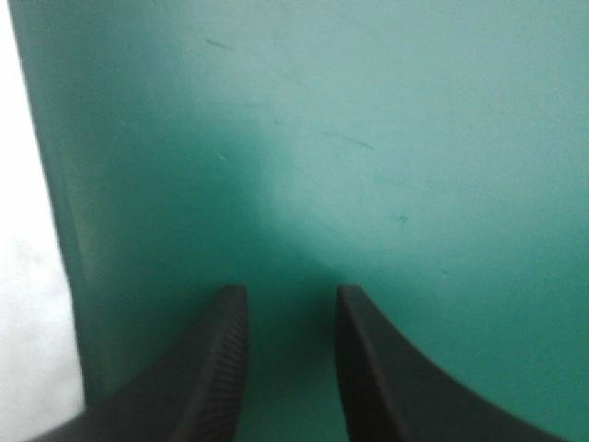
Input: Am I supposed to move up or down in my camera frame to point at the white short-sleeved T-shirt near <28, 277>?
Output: Up
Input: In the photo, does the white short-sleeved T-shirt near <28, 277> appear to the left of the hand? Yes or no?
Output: Yes
